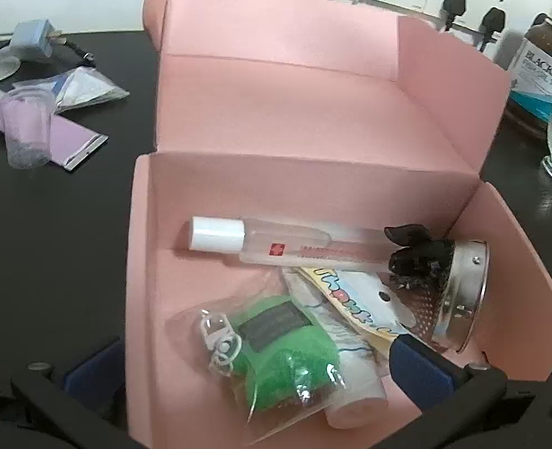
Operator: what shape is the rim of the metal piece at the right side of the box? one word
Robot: Round
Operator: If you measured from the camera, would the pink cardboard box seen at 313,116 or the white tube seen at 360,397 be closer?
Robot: The white tube, by the look of it.
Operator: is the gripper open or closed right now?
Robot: Open, jaws wide apart
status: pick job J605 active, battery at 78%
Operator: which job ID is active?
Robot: The active job is J605.
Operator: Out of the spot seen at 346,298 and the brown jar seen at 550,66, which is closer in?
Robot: Closer: the spot seen at 346,298
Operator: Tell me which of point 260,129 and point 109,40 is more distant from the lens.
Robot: The farther one is point 109,40.
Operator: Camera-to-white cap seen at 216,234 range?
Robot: 17.6 cm from the camera.
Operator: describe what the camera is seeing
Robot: An open pink box on a dark tabletop holds a white-capped clear tube, a bagged green item, a colorful cartoon packet and a metal strainer-like piece, with gripper fingers at the bottom edge.
